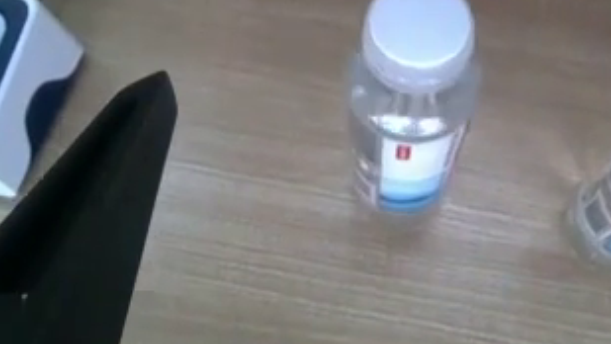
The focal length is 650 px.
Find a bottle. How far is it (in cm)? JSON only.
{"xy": [412, 66], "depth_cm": 24.9}
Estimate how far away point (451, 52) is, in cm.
25.1
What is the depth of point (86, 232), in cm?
8.6
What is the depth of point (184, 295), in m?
0.38
